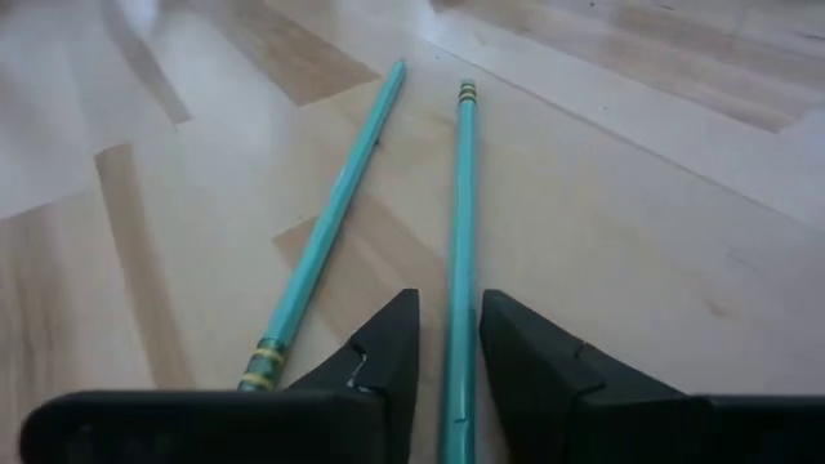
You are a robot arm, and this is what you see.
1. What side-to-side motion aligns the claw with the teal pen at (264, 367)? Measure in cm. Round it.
left 4
